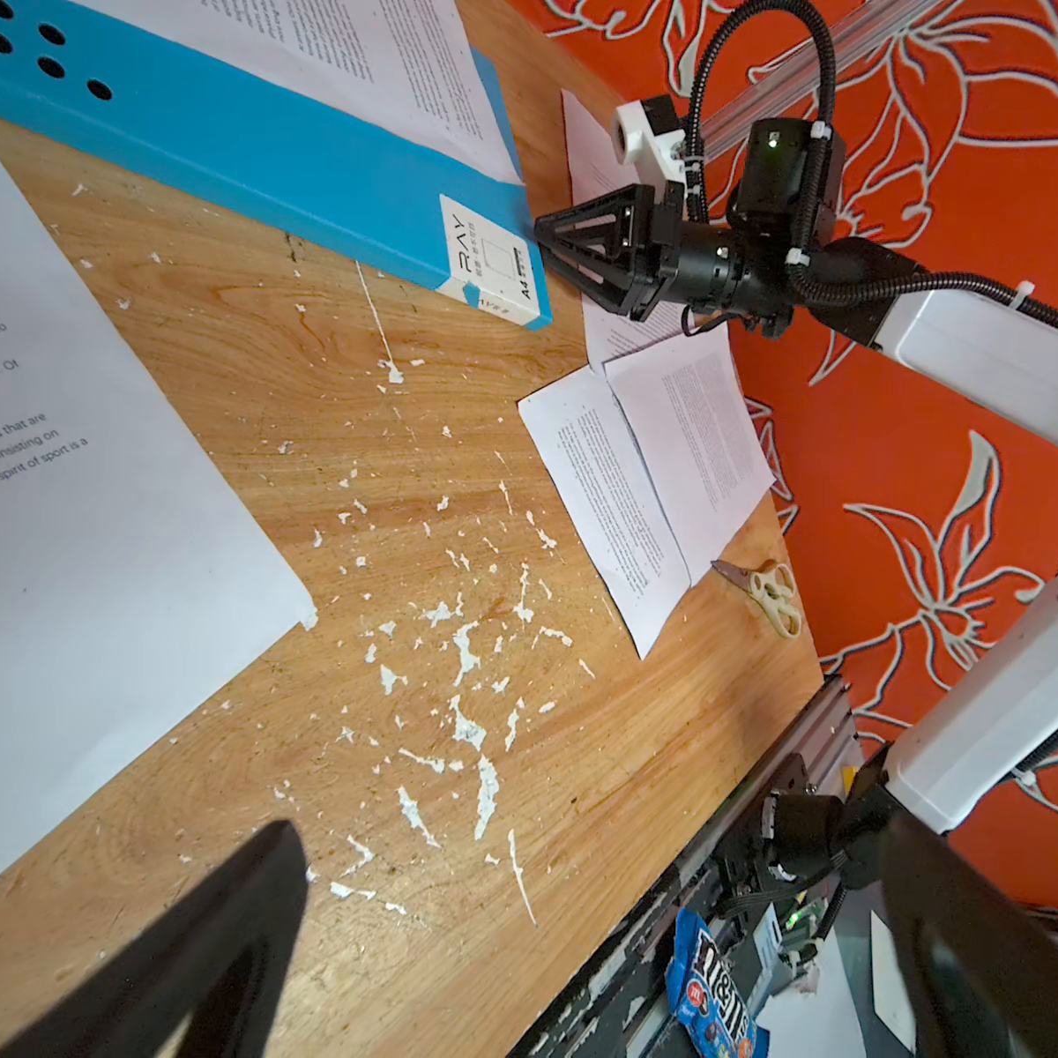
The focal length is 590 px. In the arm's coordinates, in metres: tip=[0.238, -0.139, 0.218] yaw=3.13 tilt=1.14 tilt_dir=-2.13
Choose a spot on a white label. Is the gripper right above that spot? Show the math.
White label: at (490, 262)
Going straight down, the gripper lands at: (157, 825)
Gap right in the picture ~ 0.108 m
Gap up in the picture ~ 0.322 m
Picture right, in the arm's axes = (cos(yaw), sin(yaw)) = (cos(3.13), sin(3.13)) = (-1.000, 0.012)
Picture up, in the arm's axes = (-sin(yaw), cos(yaw)) = (-0.012, -1.000)
Move = gap right * picture right + gap up * picture up = 0.108 * (-1.000, 0.012) + 0.322 * (-0.012, -1.000) = (-0.112, -0.321) m
New position = tip + move = (0.238, -0.139) + (-0.112, -0.321) = (0.126, -0.460) m
Length of the move = sqrt((-0.112)**2 + (-0.321)**2) = 0.340 m
Lined up (within 0.02 m)? 0.340 >= 0.02, so no
